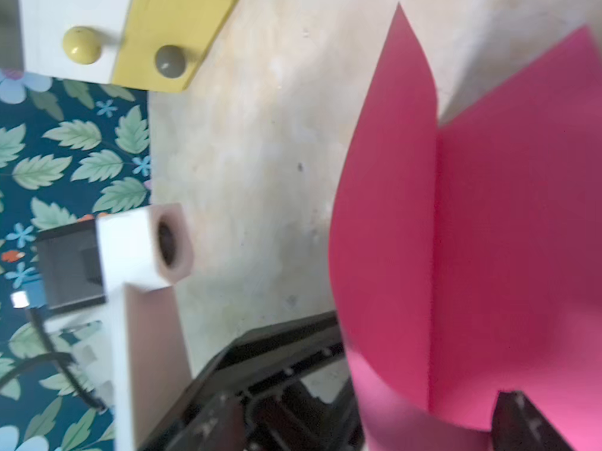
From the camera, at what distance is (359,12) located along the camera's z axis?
0.204 meters

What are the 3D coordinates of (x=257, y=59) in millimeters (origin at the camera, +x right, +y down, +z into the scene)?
(-32, -126, 318)

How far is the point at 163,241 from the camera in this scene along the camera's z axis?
6.21 inches

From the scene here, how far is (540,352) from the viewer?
0.419 feet

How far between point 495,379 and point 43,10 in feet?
1.271

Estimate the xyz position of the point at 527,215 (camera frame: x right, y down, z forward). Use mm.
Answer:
(78, -3, 128)

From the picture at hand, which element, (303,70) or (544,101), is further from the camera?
(303,70)

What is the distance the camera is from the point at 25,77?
0.647m

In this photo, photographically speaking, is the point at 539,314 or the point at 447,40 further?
the point at 447,40

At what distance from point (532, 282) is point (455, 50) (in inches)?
3.53

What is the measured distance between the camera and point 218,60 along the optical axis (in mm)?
396

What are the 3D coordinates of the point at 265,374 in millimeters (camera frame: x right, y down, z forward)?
(-10, 46, 142)

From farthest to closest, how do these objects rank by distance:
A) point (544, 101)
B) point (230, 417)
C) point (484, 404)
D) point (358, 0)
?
1. point (358, 0)
2. point (484, 404)
3. point (544, 101)
4. point (230, 417)

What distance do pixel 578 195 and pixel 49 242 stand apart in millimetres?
177

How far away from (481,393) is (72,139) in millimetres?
699

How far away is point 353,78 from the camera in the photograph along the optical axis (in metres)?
0.210

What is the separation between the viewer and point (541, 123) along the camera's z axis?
0.402 ft

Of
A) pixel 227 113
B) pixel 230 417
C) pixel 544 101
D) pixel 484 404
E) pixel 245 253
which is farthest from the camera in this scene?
pixel 227 113

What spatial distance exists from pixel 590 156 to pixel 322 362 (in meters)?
0.109

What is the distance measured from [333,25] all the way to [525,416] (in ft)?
0.681

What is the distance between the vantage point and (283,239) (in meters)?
0.286

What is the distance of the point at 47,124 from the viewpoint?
659 mm
